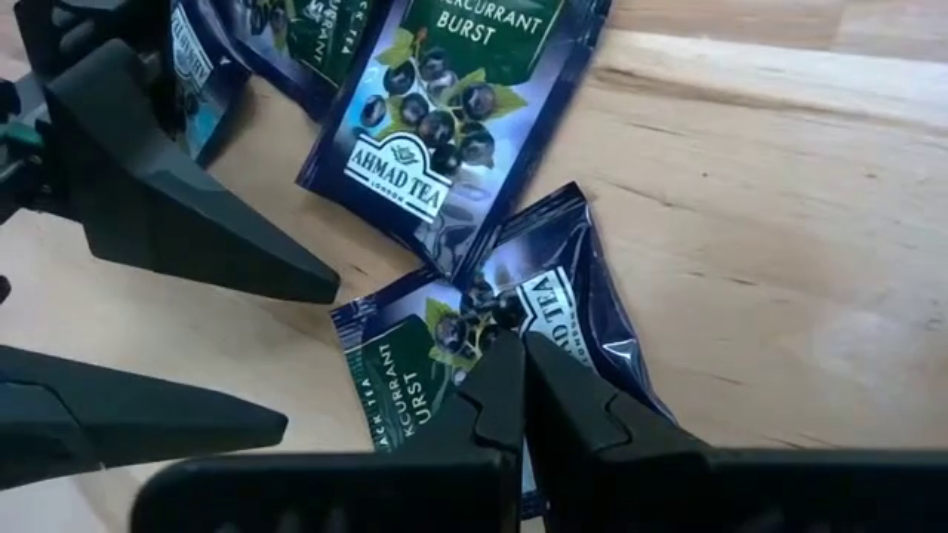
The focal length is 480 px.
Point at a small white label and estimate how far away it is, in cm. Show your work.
Pixel: (387, 165)
Edge pixels: (385, 198), (419, 139)
Size in the image = sqrt((419 - 385)^2 + (198 - 139)^2) = 68 px
True size ≈ 1.5 cm
Distance = focal length * true size / size in the image = 480 * 1.5 / 68 = 10.6 cm
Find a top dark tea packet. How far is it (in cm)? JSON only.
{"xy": [442, 119], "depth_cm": 10.4}
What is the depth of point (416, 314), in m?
0.106
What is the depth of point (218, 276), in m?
0.115
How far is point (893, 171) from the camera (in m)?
0.075
